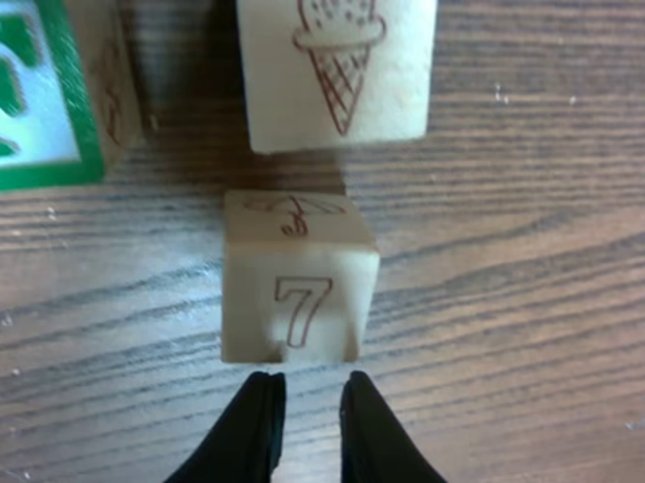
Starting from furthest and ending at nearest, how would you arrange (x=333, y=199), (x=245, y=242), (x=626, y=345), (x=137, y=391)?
(x=626, y=345), (x=137, y=391), (x=333, y=199), (x=245, y=242)

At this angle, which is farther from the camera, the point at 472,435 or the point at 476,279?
the point at 472,435

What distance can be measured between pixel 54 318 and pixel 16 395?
3.1 centimetres

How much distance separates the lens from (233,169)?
103 mm

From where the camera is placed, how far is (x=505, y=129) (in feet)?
0.364

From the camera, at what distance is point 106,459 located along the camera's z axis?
13.9cm

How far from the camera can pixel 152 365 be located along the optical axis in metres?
0.125

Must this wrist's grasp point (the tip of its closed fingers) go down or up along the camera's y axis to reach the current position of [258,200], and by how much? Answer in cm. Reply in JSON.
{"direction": "up", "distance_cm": 4.4}

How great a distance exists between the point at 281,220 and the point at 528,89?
68mm

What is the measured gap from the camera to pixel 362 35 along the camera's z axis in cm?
6.7

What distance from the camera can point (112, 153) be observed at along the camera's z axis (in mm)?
71

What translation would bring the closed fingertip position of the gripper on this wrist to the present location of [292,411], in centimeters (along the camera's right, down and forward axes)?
(-0.4, 2.2, 4.8)

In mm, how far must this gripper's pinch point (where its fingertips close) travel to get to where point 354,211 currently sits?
43

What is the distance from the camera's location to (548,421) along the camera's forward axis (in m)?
0.169

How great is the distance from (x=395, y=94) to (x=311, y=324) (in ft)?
0.154

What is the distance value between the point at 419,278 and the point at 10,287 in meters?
0.109

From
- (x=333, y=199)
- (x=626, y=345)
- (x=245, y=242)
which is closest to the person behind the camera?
(x=245, y=242)

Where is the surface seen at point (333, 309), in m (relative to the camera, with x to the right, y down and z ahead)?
(0.002, 0.014, 0.089)

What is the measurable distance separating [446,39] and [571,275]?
8.3 cm

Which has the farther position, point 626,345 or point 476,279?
point 626,345

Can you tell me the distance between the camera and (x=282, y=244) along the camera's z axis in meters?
0.083

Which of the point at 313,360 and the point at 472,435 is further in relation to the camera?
the point at 472,435

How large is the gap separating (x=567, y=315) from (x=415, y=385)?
0.176 feet

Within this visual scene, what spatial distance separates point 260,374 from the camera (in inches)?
3.50

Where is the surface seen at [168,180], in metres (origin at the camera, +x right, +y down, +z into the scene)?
(-0.036, -0.014, 0.101)

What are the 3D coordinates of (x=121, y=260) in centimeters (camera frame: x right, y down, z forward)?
(-5.1, 0.5, 10.9)

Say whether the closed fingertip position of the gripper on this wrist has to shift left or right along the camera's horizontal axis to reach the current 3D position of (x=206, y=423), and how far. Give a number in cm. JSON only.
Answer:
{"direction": "left", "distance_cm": 3.2}
